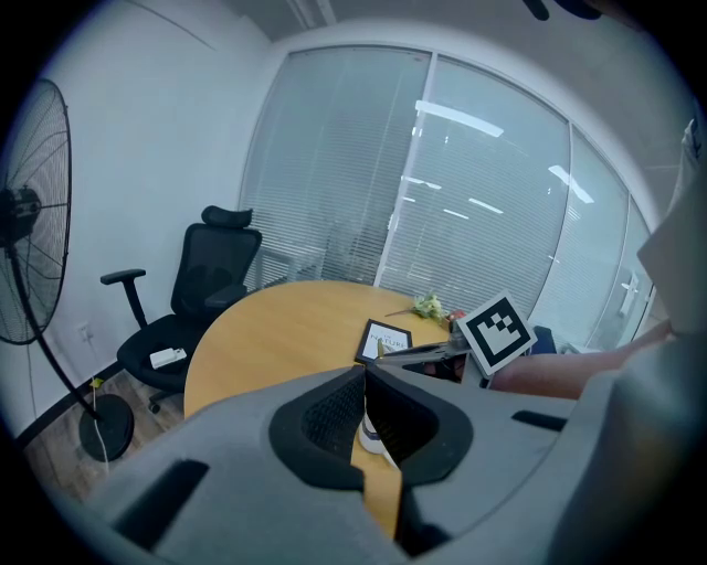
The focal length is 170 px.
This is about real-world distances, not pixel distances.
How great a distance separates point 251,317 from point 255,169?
102.2 cm

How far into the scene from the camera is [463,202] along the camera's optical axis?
739mm

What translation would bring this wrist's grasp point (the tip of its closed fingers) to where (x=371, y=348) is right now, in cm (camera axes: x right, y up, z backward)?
(3.1, -11.8, -31.0)

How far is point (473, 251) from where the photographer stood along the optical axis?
2.607 ft

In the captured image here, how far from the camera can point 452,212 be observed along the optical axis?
2.512 ft

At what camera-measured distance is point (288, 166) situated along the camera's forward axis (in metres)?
0.836

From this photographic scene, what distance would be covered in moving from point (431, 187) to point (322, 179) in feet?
1.941

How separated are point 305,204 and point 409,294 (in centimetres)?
78.9

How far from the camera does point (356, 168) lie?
0.793 metres

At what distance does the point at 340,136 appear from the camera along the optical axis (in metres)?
0.748

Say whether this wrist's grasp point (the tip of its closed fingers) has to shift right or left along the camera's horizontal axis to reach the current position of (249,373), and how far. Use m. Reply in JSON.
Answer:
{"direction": "left", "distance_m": 0.212}

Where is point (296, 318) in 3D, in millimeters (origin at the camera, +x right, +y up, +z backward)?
(-177, -103, -466)

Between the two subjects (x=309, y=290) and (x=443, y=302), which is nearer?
(x=309, y=290)

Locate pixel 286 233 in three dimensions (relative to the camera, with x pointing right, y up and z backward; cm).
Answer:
(-43.4, 30.8, -96.2)

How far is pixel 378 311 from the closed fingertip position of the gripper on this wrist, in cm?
53.9

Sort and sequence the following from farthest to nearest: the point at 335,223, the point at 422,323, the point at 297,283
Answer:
the point at 335,223 > the point at 297,283 > the point at 422,323

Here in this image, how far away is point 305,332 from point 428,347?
0.316 metres

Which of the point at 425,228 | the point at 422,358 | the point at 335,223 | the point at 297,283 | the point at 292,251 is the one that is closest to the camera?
the point at 422,358

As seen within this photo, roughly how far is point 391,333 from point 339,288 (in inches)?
13.75

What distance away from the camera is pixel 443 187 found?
73.8 cm

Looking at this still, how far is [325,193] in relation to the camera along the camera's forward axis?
857 mm

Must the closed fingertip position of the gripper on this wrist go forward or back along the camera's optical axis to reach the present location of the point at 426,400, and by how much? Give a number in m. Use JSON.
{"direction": "back", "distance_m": 0.051}

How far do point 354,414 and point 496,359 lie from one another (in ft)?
0.434

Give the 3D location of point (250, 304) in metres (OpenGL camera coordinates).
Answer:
(-0.332, -0.065, -0.465)

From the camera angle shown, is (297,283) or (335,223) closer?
(297,283)

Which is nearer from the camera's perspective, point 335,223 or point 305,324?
point 305,324

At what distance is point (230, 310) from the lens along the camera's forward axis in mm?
405
